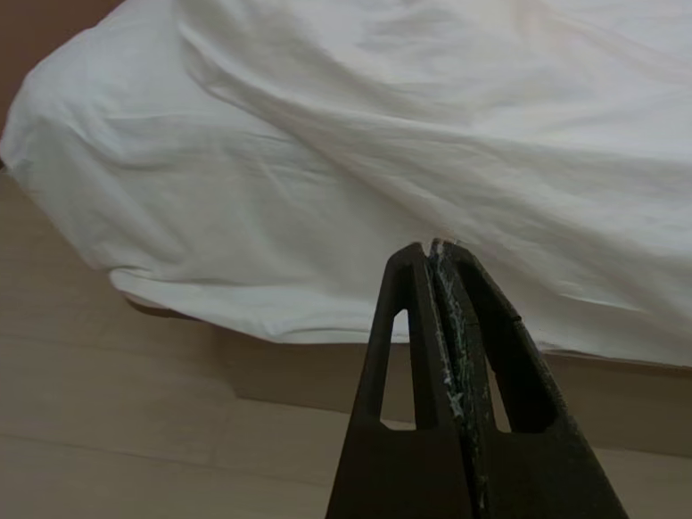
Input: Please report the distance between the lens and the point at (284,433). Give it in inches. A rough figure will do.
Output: ~37 in
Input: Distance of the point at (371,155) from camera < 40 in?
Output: yes
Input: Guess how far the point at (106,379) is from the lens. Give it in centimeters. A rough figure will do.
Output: ~107 cm
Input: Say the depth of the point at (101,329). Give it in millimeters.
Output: ~1154 mm
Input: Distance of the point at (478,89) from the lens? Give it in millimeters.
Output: ~484 mm
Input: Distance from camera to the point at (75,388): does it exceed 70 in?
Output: no
